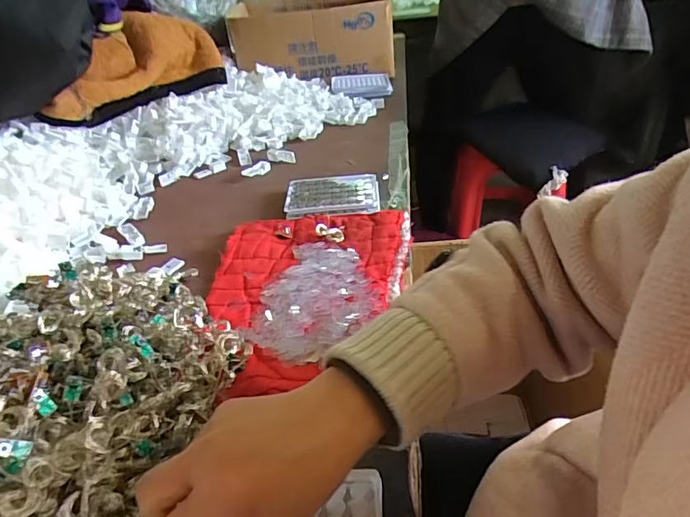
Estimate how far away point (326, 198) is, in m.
0.682
